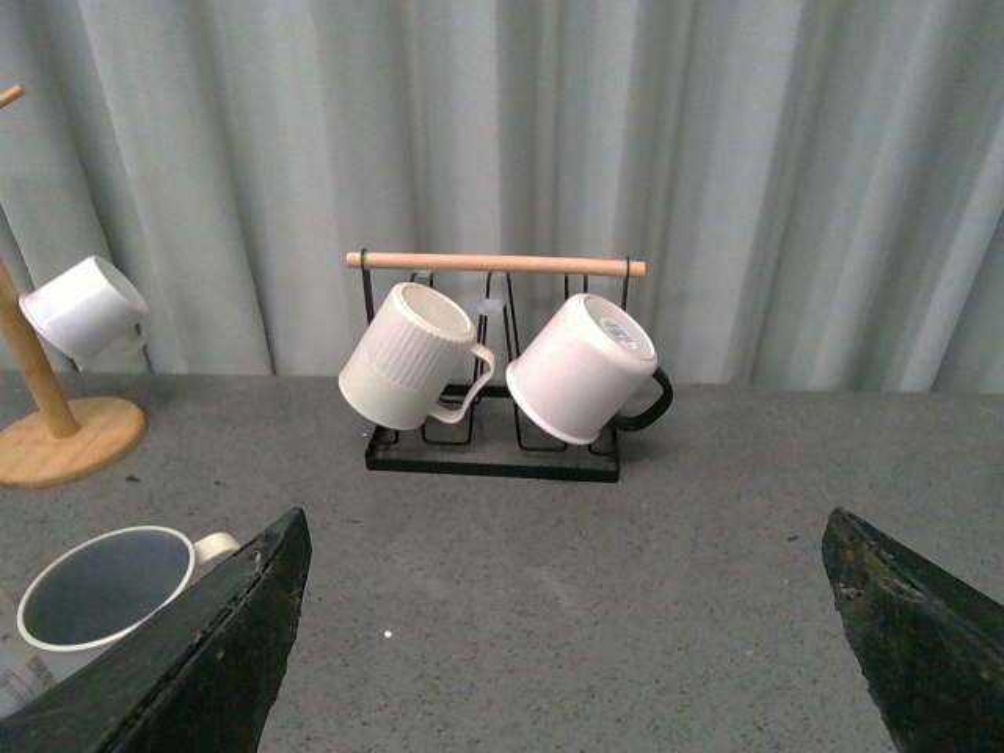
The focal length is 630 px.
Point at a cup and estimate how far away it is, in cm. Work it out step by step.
Location: (416, 341)
Opposite edges: (380, 424), (459, 306)
Apparent size = √((459 − 380)² + (424 − 306)²) = 142 px
True size ≈ 11.6 cm
Depth = focal length × true size / apparent size = 630 × 11.6 / 142 = 51.5 cm
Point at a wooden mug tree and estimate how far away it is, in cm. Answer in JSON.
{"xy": [68, 440], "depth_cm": 58.0}
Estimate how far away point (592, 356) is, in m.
0.451
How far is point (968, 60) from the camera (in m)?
0.539
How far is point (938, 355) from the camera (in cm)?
65.9
